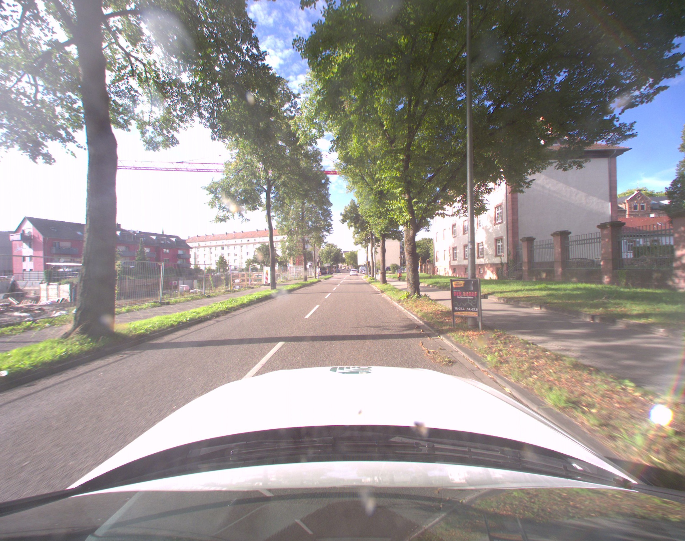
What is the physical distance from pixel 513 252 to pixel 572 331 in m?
21.4

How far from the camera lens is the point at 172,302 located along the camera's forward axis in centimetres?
1260

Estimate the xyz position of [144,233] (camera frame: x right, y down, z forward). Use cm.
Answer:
(-5973, -1042, 7536)

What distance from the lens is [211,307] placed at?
405 inches

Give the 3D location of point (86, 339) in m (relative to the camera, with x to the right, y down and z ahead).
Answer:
(-5.35, 1.43, 5.24)

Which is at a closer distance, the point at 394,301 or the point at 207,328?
the point at 207,328

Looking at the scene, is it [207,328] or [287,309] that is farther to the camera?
[287,309]

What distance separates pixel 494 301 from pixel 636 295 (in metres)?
4.86

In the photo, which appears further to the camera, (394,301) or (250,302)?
(250,302)

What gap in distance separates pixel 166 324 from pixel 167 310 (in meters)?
3.60

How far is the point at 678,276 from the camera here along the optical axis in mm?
11786

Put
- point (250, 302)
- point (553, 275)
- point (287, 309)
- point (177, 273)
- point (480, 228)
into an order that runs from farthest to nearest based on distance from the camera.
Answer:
1. point (177, 273)
2. point (480, 228)
3. point (553, 275)
4. point (250, 302)
5. point (287, 309)

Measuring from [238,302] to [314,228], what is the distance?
1884 centimetres

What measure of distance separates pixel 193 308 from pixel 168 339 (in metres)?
4.71

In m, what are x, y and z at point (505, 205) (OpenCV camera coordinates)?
(15.41, -6.12, 25.03)

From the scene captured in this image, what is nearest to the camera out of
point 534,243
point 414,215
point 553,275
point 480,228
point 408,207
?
point 408,207

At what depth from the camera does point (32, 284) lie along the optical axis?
45044mm

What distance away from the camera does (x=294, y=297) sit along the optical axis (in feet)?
50.0

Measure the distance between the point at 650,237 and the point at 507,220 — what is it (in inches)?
469

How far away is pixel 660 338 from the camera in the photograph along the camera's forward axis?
4793mm

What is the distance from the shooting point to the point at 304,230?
108 ft

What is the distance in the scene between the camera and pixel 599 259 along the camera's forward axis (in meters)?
15.9

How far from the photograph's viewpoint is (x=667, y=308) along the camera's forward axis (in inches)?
263
